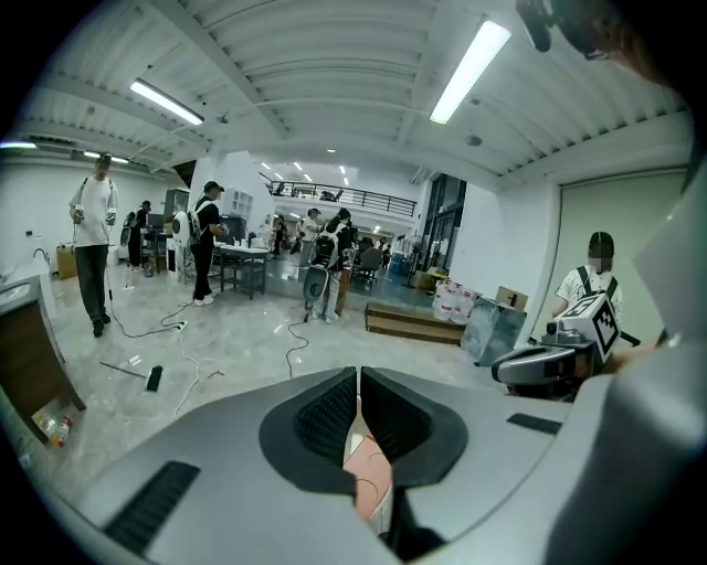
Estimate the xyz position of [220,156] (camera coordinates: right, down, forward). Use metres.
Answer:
(-2.704, -2.562, 2.274)

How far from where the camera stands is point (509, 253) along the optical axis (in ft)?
6.628

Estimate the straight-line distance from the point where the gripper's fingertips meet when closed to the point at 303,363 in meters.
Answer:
1.539

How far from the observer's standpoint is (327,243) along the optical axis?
77.73 inches

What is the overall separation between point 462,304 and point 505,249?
1.150 m

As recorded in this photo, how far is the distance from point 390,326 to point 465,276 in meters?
2.194

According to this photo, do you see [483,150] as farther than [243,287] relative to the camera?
No

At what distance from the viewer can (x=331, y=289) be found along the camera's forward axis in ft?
7.244

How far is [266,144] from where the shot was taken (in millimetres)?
2225

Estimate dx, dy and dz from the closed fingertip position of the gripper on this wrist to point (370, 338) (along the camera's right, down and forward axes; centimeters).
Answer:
(17.9, 64.4, 197.3)

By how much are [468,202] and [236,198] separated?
594.6 centimetres

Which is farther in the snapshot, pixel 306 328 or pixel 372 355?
pixel 306 328

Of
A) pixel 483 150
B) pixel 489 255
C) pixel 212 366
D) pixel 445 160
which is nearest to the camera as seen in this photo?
pixel 212 366

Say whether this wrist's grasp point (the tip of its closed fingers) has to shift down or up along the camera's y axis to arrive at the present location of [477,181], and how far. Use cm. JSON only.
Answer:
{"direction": "up", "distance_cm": 184.2}

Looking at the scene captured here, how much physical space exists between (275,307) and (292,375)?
55.78 inches

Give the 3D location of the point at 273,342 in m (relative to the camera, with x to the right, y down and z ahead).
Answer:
(-0.861, 0.611, 1.584)

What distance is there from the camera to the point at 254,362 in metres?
1.241

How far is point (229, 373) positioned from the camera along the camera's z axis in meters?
1.036

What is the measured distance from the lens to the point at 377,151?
222.0 cm

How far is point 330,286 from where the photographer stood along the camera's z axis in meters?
2.200

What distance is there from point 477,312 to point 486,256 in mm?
1354

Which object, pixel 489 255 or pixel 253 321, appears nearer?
pixel 253 321

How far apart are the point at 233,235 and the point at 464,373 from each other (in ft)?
14.395

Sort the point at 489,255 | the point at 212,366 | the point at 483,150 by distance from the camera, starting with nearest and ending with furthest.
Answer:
the point at 212,366 < the point at 483,150 < the point at 489,255

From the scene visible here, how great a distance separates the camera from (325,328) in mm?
2107

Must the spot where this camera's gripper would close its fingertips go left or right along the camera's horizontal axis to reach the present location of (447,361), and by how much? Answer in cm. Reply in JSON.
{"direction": "right", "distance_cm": 110.9}

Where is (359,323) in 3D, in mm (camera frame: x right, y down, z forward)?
(51, 587, 2415)
